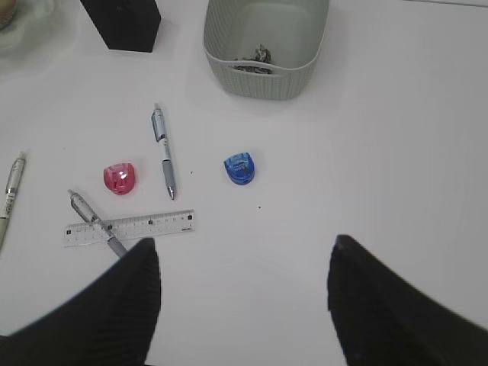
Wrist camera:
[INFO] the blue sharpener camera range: 48.5 centimetres
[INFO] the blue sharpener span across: 3.7 centimetres
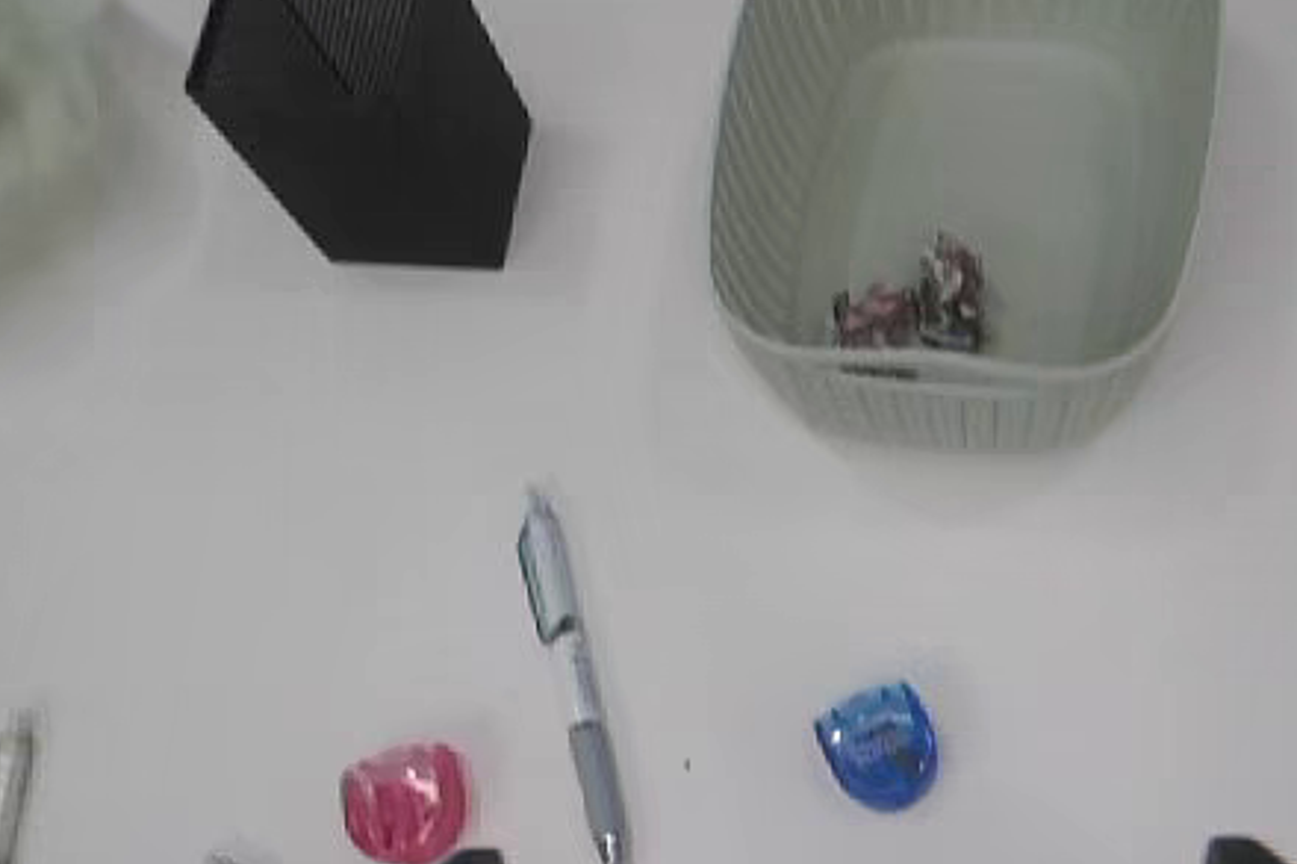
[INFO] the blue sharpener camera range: 47.2 centimetres
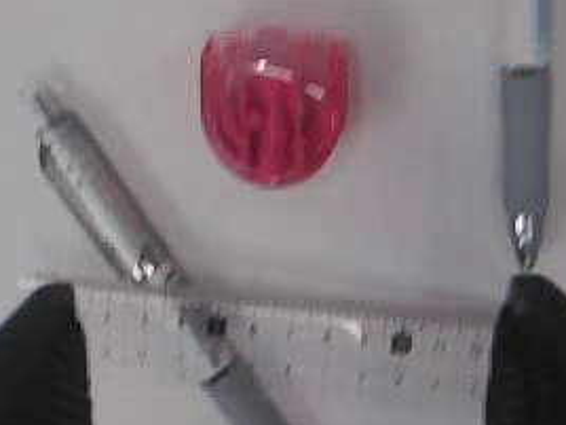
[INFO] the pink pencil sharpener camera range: 25.9 centimetres
